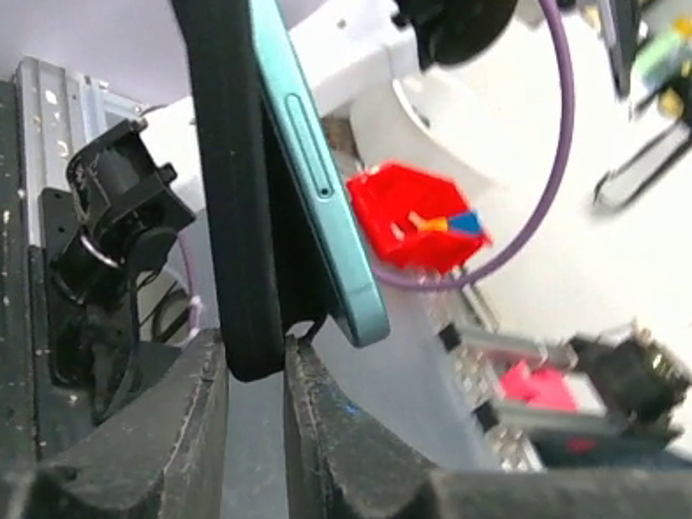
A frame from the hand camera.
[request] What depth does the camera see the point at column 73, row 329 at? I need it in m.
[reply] About 0.508 m.
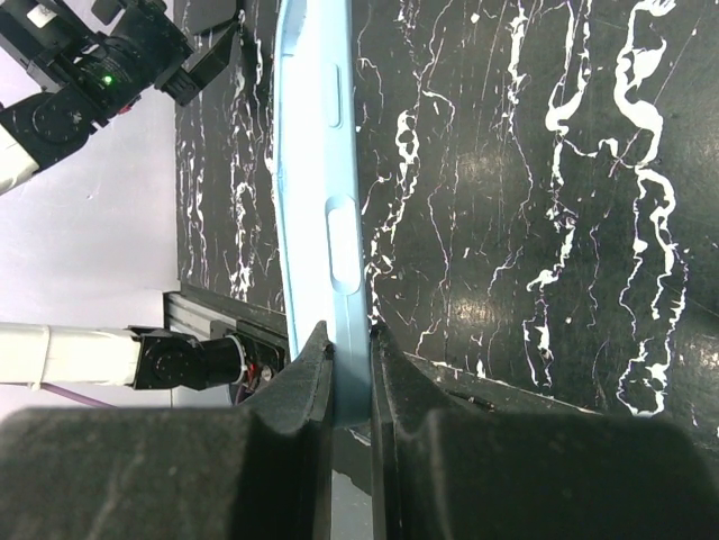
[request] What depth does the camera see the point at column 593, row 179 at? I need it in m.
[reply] About 0.256 m.
